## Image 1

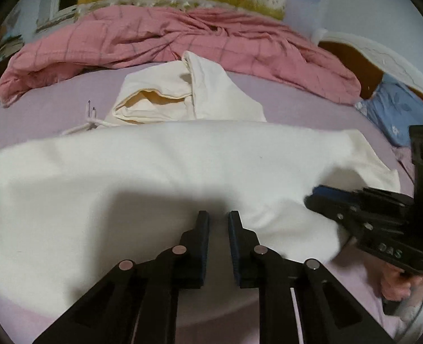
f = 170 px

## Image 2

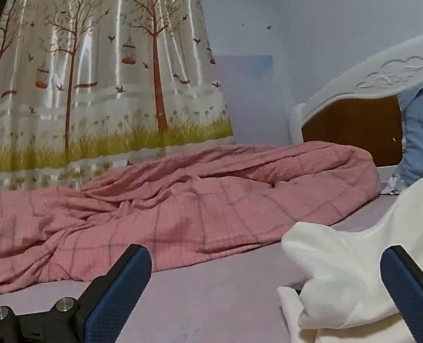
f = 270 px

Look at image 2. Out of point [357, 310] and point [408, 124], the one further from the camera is point [408, 124].
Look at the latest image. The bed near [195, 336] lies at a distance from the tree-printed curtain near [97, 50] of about 125.9 cm.
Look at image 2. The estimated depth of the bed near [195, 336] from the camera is 27.5 cm.
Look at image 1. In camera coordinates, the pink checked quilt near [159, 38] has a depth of 42.7 cm.
